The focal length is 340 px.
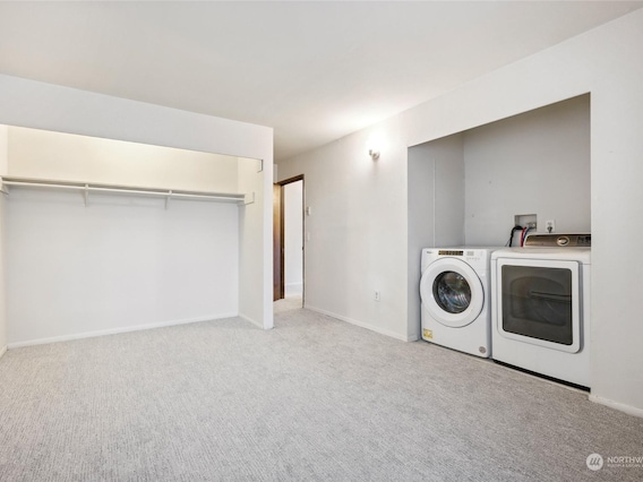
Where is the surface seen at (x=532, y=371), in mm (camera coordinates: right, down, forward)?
(1556, 967, 2600)

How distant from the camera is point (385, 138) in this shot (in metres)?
3.61

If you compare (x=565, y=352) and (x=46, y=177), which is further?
(x=46, y=177)

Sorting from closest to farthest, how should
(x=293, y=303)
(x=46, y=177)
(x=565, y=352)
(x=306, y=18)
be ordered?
(x=306, y=18), (x=565, y=352), (x=46, y=177), (x=293, y=303)

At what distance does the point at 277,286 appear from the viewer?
565 centimetres

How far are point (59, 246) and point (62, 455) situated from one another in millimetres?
2415

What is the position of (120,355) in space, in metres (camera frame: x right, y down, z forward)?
(-1.75, 1.00, 2.90)

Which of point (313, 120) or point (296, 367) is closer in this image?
point (296, 367)

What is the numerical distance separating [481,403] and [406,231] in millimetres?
1643

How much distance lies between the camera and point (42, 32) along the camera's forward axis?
1.98 m

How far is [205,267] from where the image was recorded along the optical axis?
4.19 metres

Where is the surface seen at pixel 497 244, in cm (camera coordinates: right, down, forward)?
(176, 4, 352)

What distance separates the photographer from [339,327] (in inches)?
154

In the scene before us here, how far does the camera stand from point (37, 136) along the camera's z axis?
125 inches

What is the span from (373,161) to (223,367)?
2.54 m

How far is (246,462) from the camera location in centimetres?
155

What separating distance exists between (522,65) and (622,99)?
67 centimetres

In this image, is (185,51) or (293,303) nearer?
(185,51)

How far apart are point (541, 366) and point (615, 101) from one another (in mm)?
1783

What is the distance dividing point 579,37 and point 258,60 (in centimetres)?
205

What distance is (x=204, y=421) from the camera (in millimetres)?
1886

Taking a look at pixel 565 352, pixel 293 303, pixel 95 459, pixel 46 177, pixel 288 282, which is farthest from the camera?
pixel 288 282

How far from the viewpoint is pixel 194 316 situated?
4.10m
